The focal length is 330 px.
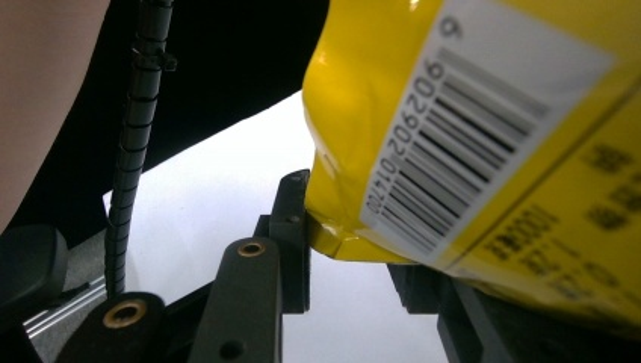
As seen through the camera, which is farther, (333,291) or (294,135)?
(294,135)

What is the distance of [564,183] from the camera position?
42mm

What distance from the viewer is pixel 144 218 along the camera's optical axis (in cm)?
32.3

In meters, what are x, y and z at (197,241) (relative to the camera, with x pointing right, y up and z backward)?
(-0.107, -0.052, -0.289)

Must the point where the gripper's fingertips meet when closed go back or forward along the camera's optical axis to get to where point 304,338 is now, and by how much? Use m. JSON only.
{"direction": "forward", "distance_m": 0.098}

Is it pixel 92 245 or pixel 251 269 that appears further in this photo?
pixel 92 245

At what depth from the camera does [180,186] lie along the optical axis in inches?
13.60

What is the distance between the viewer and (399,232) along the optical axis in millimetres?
67

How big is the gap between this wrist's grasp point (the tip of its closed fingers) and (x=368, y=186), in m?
0.047

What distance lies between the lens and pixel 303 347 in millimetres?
206

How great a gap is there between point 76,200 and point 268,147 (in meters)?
0.980

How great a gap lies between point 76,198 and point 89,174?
0.351 ft

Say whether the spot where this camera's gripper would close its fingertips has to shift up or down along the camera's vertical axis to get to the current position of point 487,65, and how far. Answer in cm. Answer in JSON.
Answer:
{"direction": "up", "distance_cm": 2.3}

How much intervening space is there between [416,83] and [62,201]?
126.8 cm

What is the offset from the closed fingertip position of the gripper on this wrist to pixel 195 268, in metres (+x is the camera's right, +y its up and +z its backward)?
(-0.110, -0.063, -0.157)

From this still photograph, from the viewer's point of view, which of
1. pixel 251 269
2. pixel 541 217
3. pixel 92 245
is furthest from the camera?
pixel 92 245

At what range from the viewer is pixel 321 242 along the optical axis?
0.089 metres

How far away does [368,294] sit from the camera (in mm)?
221

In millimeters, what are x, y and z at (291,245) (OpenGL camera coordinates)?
(-7, -15, -80)

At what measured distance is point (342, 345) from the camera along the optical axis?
0.201 meters

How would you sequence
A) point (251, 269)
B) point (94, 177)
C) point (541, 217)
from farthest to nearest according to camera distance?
point (94, 177)
point (251, 269)
point (541, 217)

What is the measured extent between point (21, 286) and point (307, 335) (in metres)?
0.185

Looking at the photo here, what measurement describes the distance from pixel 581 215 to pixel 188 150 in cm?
39.4

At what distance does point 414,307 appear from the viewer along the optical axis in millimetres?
87

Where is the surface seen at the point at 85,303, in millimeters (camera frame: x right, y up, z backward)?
(-768, -397, -1070)

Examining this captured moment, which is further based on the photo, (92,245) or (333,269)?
(92,245)
